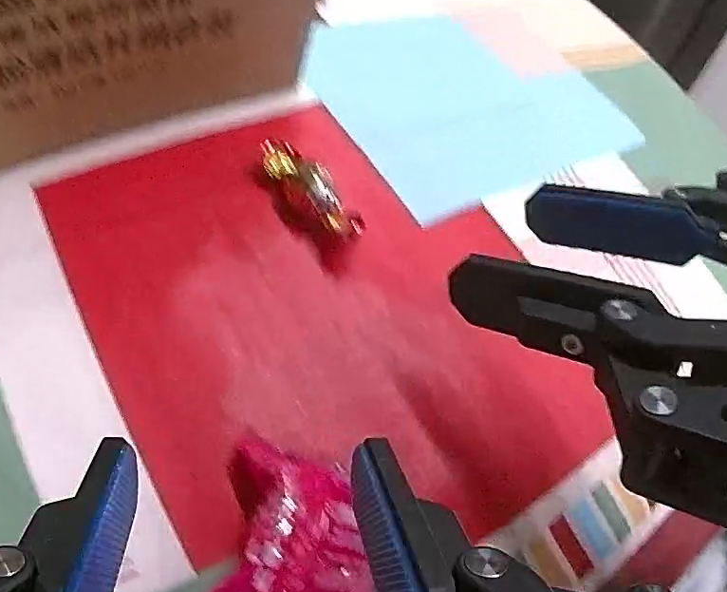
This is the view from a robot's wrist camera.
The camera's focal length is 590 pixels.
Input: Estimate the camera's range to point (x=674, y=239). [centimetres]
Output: 14.9 centimetres
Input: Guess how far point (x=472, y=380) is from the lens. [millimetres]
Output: 227 millimetres
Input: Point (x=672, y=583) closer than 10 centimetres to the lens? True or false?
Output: false
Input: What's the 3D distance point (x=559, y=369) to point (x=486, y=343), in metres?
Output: 0.036 metres
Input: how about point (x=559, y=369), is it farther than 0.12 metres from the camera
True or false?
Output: true
